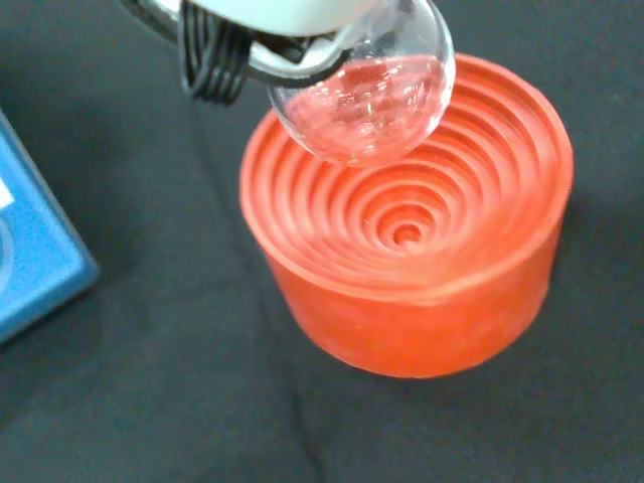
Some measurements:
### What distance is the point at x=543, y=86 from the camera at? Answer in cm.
25.6

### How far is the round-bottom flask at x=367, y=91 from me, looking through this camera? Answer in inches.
6.2

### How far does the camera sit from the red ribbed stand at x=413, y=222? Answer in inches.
8.0

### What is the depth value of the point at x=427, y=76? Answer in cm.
15.6

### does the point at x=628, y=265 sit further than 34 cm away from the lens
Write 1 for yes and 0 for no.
0

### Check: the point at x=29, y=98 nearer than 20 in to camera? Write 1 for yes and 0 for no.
1

